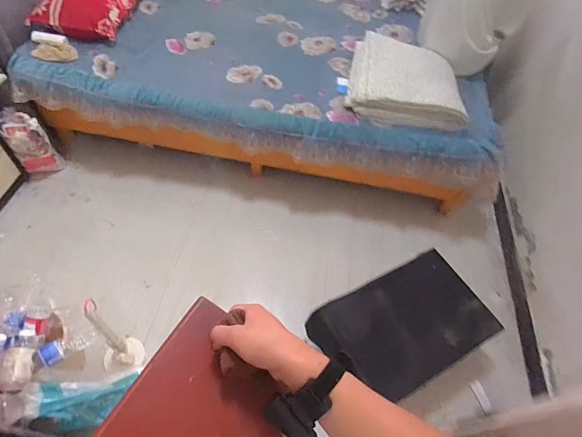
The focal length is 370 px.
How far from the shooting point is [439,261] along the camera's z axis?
1.442m

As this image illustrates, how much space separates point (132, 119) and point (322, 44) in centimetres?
91.3

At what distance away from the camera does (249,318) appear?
1.495 feet

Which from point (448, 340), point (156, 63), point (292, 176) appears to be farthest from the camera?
point (292, 176)

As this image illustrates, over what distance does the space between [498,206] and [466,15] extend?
0.815m

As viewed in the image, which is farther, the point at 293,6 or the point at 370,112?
the point at 293,6

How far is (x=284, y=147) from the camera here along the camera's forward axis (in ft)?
5.088

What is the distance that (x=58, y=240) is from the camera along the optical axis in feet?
5.021

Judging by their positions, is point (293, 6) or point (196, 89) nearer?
point (196, 89)

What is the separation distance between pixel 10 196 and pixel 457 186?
1.916 m

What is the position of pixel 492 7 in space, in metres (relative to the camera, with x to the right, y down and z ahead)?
(0.759, -0.795, 1.380)

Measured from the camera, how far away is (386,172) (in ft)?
5.202

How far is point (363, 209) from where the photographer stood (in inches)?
75.63

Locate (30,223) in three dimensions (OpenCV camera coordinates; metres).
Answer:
(-1.095, 0.021, 1.543)

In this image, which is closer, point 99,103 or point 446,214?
point 99,103

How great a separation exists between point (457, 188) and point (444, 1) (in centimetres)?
79.1

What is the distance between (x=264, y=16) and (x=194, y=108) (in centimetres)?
77.0

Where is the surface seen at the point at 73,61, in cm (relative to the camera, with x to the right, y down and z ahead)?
(-86.7, -62.7, 146.3)

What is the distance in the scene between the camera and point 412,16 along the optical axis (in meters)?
1.863

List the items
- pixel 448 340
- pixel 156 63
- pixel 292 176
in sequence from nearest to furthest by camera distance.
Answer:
pixel 448 340 < pixel 156 63 < pixel 292 176

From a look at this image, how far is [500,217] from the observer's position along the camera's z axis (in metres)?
1.710

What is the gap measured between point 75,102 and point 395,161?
4.328ft

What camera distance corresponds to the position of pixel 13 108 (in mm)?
1449
